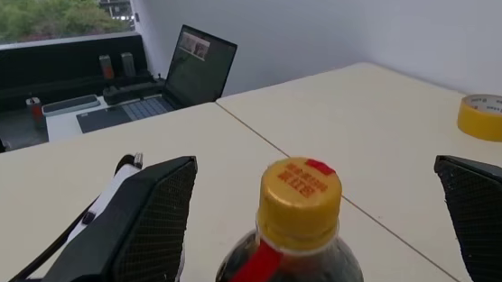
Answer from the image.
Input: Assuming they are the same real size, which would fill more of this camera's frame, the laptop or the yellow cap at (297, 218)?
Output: the yellow cap
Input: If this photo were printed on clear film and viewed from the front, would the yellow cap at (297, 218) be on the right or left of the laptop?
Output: right
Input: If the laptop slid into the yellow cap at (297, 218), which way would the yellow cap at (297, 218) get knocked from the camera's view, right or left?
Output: right
